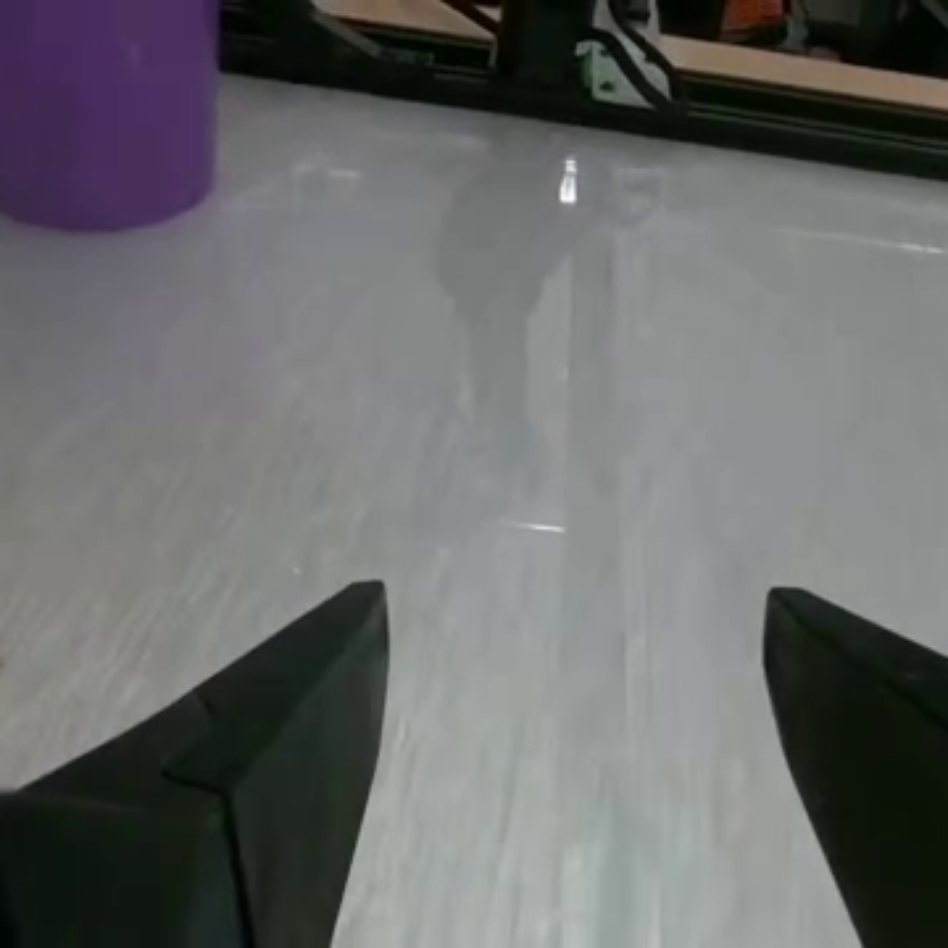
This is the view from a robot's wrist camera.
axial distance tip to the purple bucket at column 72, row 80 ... 27.9 centimetres.
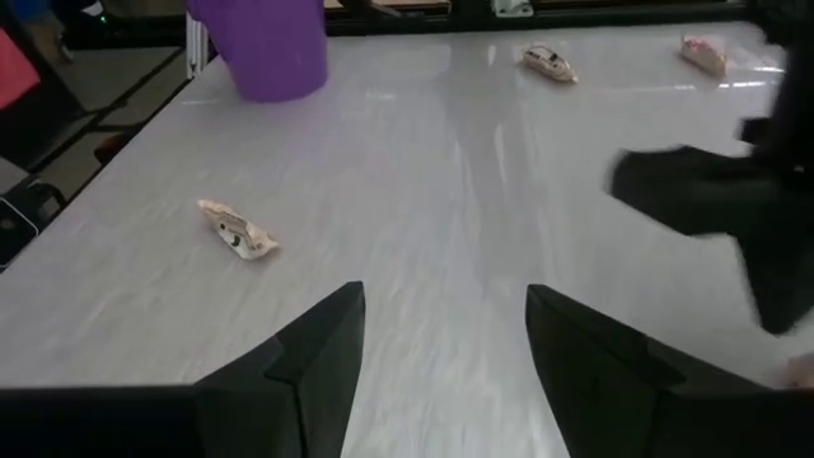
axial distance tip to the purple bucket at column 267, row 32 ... 35.3 centimetres.
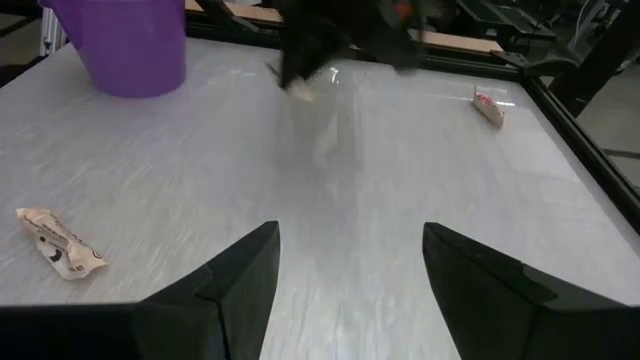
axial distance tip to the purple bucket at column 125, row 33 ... 26.4 centimetres.
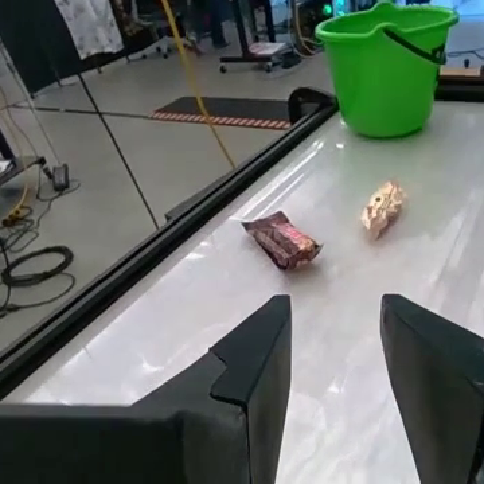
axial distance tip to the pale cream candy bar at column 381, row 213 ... 28.5 centimetres.
